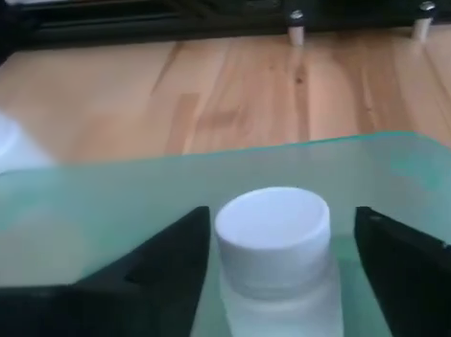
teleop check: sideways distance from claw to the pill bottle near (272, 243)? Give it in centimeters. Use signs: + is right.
-0.6
